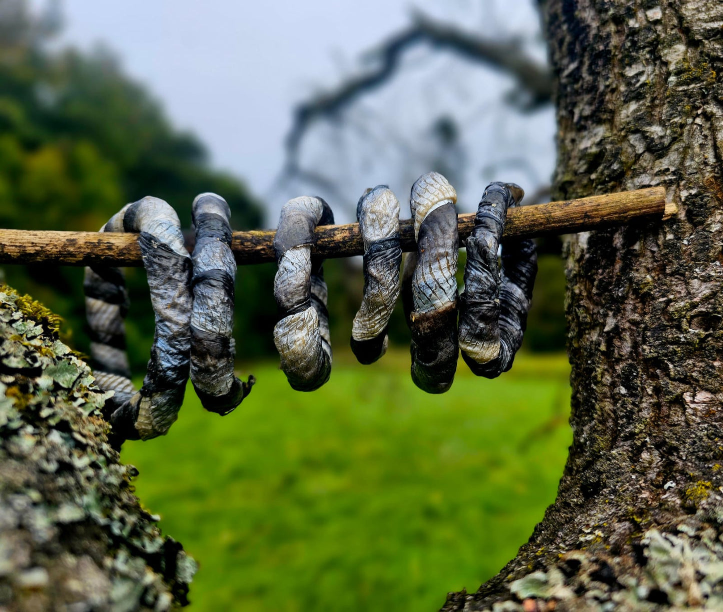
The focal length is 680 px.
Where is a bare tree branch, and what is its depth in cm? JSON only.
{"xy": [391, 63], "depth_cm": 331.2}
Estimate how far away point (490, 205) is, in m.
1.096
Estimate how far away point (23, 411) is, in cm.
95.7
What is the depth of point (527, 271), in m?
1.179
